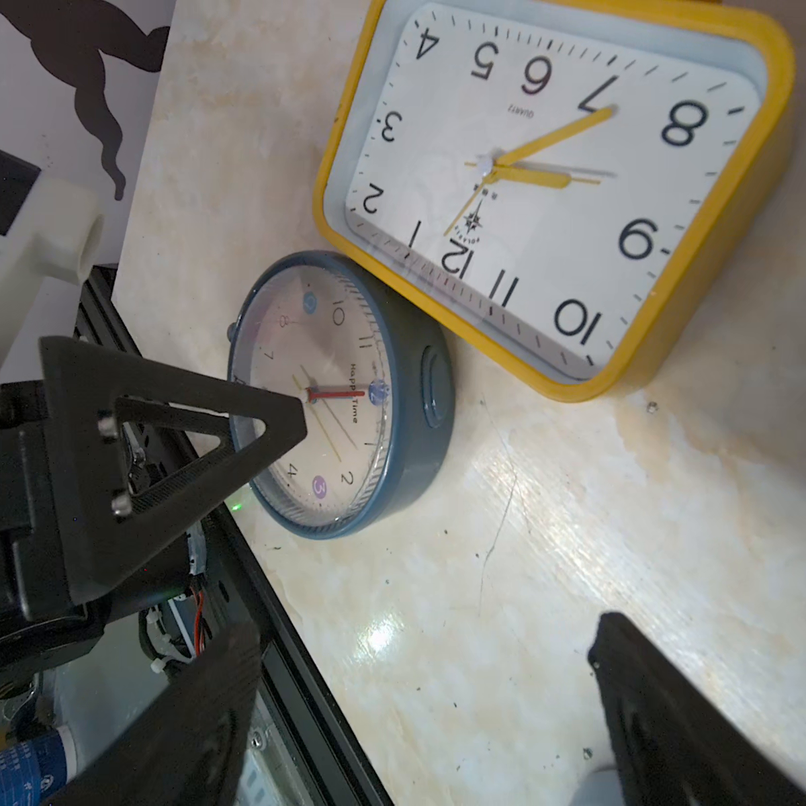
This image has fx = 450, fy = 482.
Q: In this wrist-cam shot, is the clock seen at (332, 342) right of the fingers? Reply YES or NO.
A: NO
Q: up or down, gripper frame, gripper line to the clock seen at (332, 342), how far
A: 1.4 centimeters up
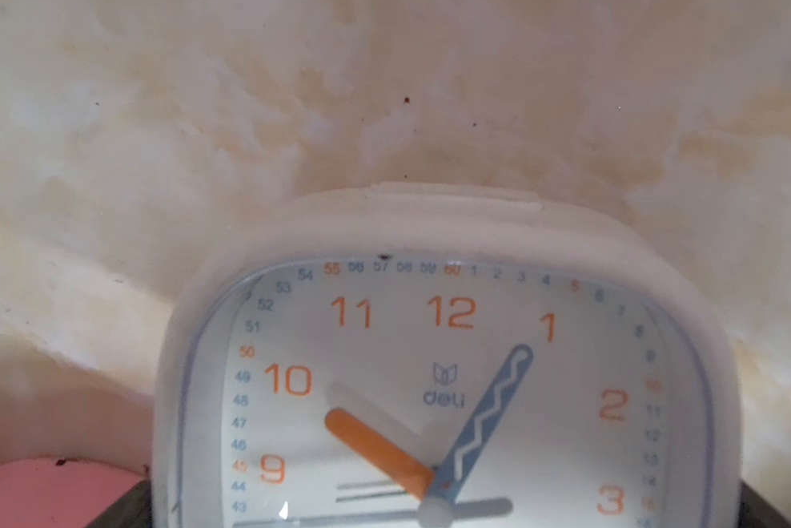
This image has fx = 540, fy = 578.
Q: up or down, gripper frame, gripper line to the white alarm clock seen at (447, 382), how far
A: 2.7 centimeters up
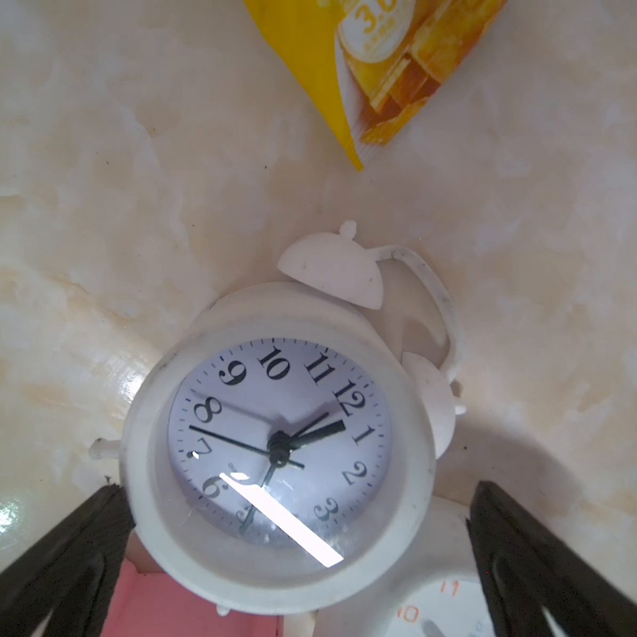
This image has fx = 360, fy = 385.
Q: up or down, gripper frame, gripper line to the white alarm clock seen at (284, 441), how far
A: 1.0 centimeters up
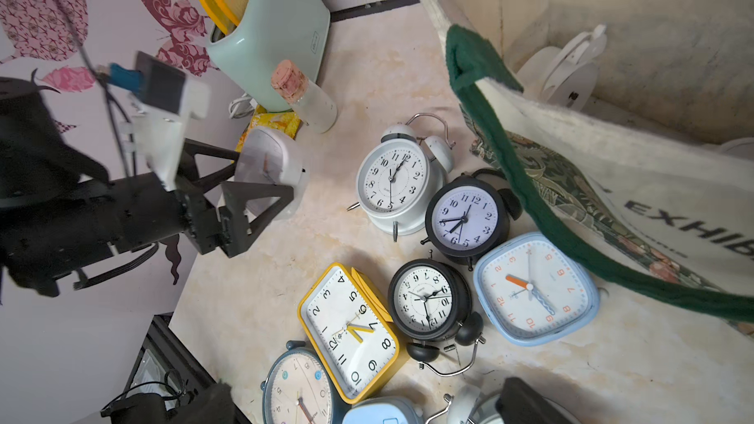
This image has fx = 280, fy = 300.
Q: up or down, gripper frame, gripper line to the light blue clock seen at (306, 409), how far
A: 25.7 centimeters down
